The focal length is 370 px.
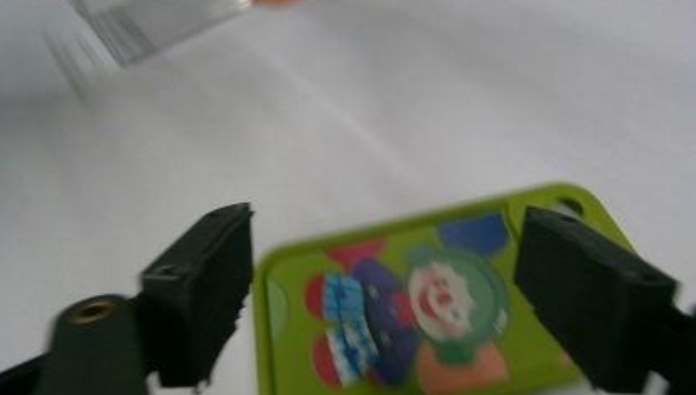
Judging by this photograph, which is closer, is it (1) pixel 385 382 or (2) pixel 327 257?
(1) pixel 385 382

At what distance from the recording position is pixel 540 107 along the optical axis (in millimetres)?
207

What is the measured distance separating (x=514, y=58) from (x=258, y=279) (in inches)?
8.10

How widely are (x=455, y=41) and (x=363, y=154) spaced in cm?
11.6

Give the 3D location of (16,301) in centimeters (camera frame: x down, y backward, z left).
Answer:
(4.8, -17.0, 15.5)

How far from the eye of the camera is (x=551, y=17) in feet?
0.84

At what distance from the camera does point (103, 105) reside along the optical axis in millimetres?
247

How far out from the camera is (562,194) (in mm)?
159

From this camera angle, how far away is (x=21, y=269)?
18.0 cm

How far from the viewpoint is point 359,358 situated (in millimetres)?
130

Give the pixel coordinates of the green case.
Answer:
[430,316]

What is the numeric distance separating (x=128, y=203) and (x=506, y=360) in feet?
0.63

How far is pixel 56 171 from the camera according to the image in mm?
216

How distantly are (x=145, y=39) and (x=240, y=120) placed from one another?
0.457ft

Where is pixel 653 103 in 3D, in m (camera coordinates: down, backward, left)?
(-0.052, -0.201, -0.169)

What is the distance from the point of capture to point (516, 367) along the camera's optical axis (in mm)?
124

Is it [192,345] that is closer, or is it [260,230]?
[192,345]

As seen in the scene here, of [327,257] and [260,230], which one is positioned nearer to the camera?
[327,257]
